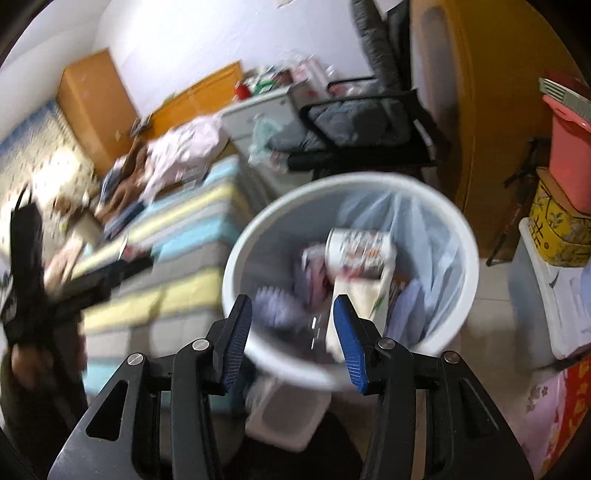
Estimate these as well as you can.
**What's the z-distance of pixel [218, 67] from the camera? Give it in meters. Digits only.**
1.15

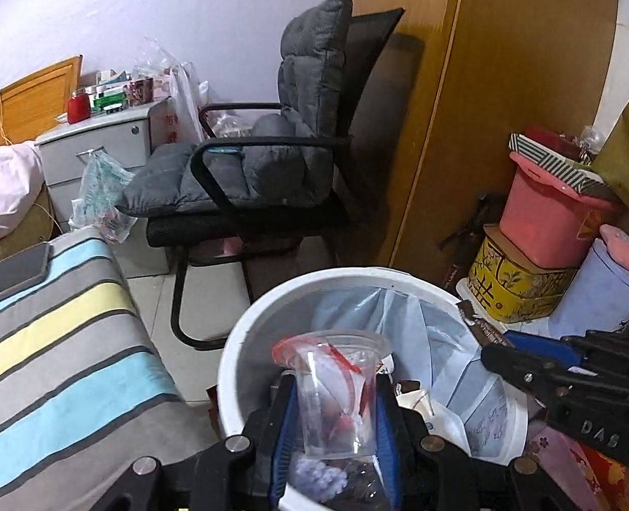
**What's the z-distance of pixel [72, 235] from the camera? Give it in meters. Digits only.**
0.32

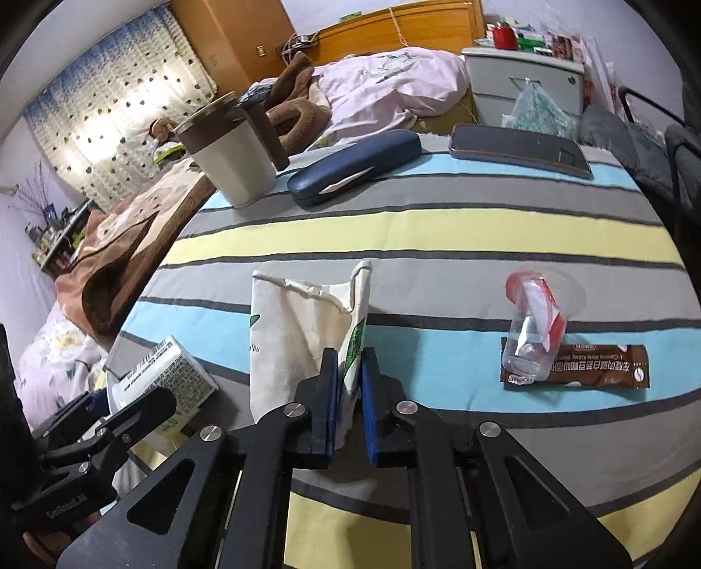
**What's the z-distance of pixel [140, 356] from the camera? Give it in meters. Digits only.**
0.21

